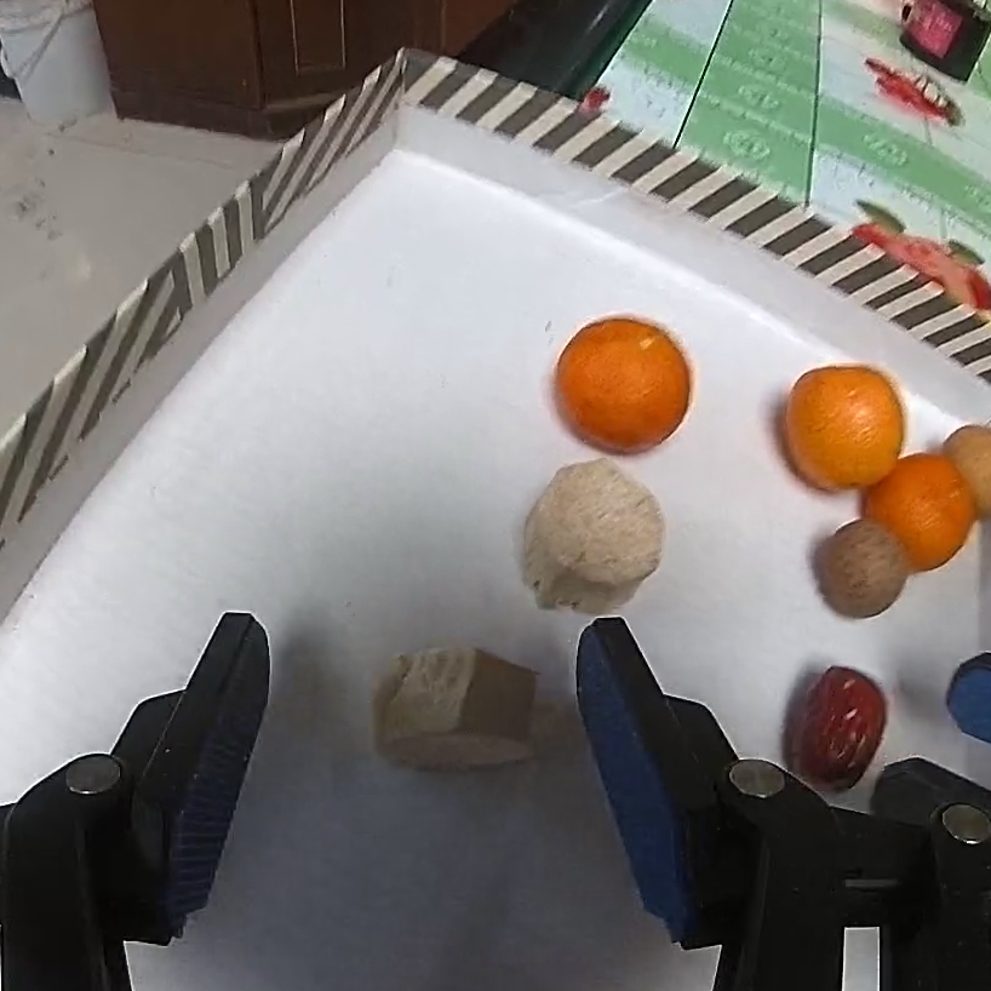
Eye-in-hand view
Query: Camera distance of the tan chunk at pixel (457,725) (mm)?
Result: 115 millimeters, roughly.
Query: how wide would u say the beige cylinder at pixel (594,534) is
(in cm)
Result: I'd say 2.7 centimeters.
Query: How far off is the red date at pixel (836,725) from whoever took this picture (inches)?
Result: Roughly 5.1 inches from the viewpoint.
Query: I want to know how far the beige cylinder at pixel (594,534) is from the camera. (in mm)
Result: Depth: 145 millimeters.
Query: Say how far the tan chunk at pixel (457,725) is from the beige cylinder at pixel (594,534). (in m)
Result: Straight line: 0.050 meters.
